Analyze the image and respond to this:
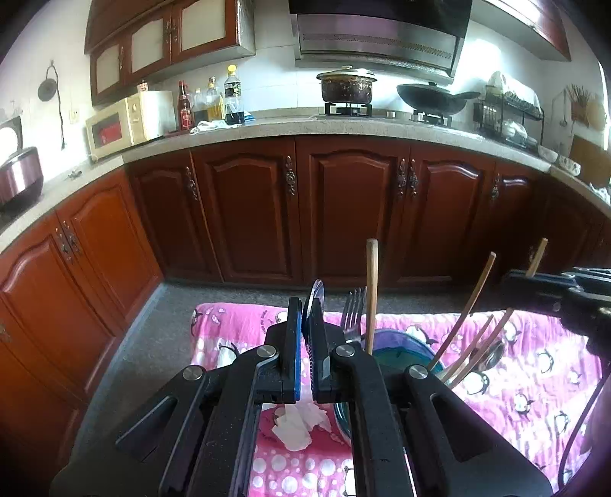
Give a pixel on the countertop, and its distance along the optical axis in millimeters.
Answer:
(306, 128), 688 millimeters

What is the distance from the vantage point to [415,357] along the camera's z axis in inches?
8.26

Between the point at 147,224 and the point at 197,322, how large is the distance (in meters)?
0.89

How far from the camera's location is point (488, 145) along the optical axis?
60.7cm

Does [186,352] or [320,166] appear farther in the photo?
[186,352]

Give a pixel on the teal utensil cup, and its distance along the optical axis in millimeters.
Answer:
[401, 344], 214 millimeters

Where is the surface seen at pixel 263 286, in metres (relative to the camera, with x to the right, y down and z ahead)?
(-0.190, 0.177, 1.135)

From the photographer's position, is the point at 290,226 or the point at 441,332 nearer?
the point at 441,332

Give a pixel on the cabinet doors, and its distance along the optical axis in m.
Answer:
(344, 207), 0.853 m

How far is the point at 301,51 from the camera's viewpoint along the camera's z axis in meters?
0.89

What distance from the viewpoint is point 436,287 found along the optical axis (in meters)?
1.04

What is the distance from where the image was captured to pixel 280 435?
0.692ft

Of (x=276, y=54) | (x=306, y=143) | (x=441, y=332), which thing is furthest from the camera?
(x=276, y=54)

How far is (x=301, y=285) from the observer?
1100mm

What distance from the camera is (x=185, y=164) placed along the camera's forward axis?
79.8cm

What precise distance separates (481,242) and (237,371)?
3.802ft

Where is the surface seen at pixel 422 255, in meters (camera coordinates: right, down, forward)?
(0.528, 0.025, 0.938)

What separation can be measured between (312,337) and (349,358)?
0.02 meters

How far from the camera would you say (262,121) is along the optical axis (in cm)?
84.3

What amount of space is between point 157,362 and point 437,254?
1.33 m
